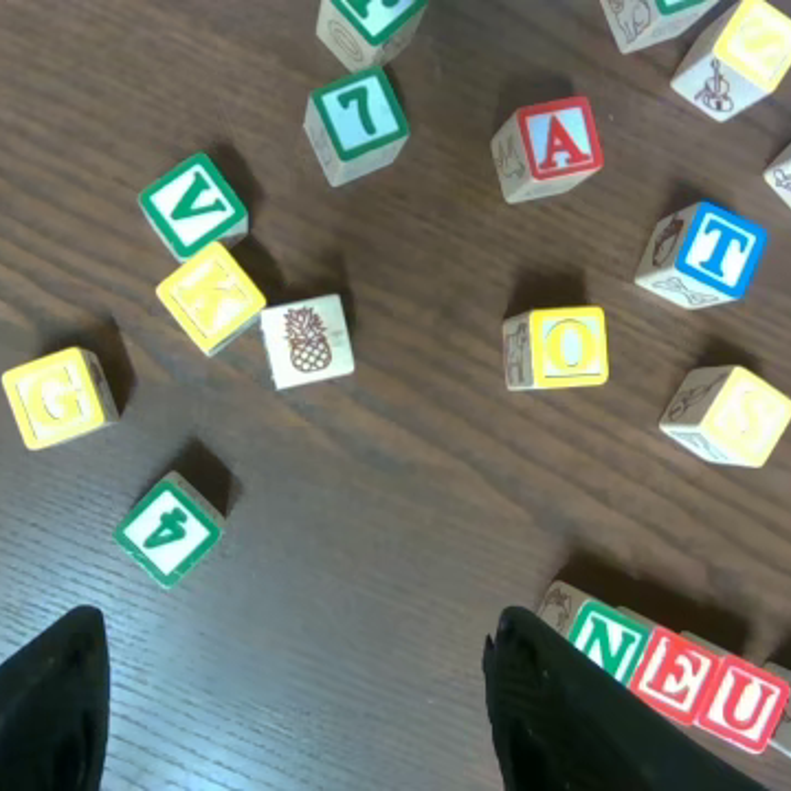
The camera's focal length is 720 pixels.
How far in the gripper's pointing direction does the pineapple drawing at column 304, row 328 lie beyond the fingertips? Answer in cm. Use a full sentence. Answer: Depth-wise, along the approach, the pineapple drawing at column 304, row 328 lies in front of the fingers by 17.7 cm.
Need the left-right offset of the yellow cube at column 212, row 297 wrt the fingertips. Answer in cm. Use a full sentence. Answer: The lateral offset of the yellow cube at column 212, row 297 from the gripper fingertips is 2.9 cm to the left.
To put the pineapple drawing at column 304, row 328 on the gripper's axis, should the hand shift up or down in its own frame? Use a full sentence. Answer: In the end effector's frame, the vertical direction toward the pineapple drawing at column 304, row 328 is down.
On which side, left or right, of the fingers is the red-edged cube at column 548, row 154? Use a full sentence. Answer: With respect to the fingers, the red-edged cube at column 548, row 154 is located on the right.
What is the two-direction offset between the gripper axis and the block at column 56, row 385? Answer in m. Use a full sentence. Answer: The in-plane displacement from the gripper axis to the block at column 56, row 385 amounts to 0.085 m to the left and 0.038 m down.
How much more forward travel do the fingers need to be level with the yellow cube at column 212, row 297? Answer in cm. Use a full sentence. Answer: The gripper's remaining advance to be level with the yellow cube at column 212, row 297 is 18.1 cm.
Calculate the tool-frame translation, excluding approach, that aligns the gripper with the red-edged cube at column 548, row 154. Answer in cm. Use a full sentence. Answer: The in-plane displacement from the gripper axis to the red-edged cube at column 548, row 154 amounts to 9.8 cm to the right and 3.6 cm up.
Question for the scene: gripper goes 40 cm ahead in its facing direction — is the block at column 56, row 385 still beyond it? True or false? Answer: False.
